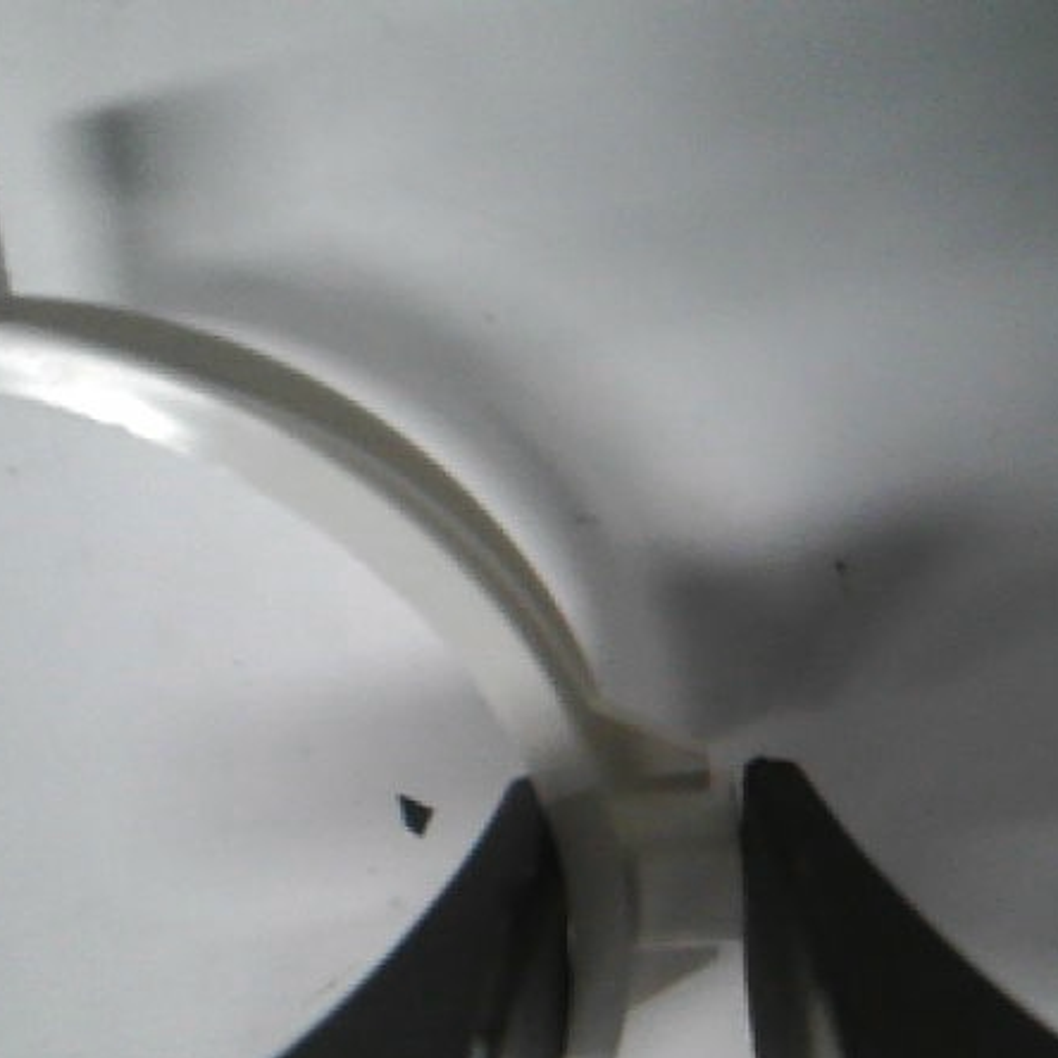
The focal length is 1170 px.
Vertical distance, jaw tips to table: 2.8 centimeters
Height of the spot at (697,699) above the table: 0.0 centimeters
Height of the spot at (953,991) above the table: 6.9 centimeters
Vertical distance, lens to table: 13.1 centimeters
